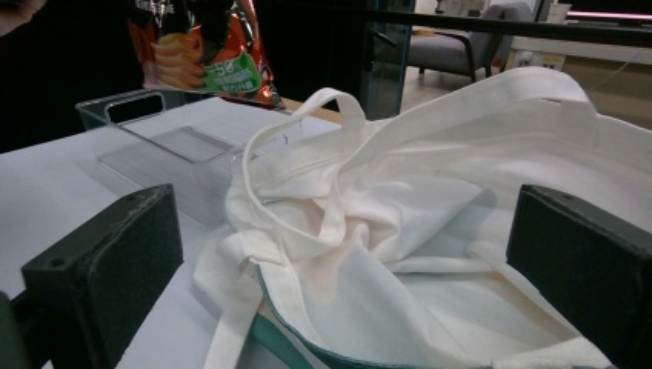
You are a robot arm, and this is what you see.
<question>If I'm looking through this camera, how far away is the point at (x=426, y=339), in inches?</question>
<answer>I'd say 6.2 inches.</answer>
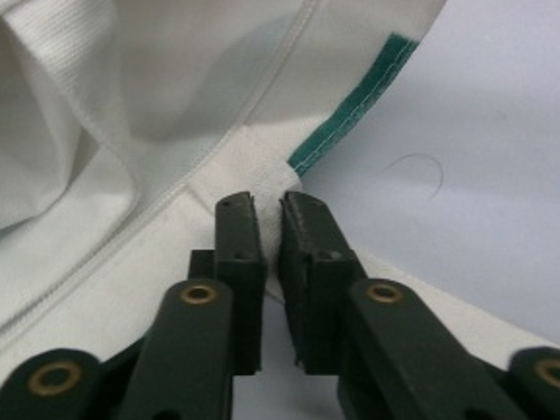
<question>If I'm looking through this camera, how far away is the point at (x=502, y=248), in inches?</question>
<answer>I'd say 4.7 inches.</answer>
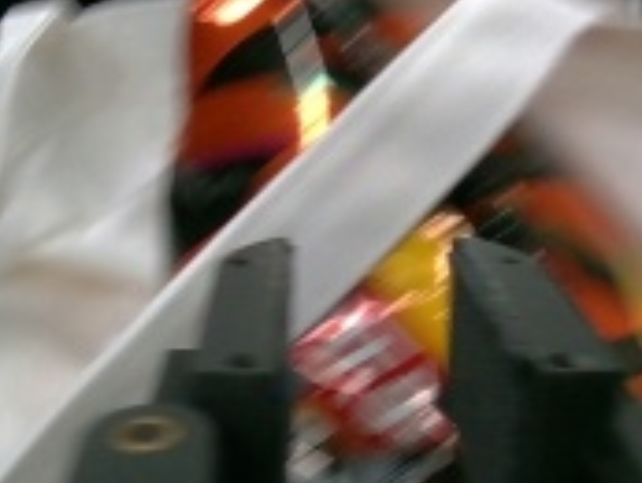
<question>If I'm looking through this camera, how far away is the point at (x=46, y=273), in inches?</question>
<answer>I'd say 12.3 inches.</answer>
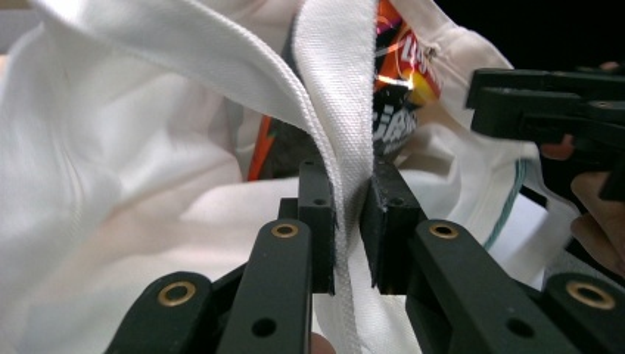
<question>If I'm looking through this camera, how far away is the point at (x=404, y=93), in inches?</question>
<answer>I'd say 7.1 inches.</answer>
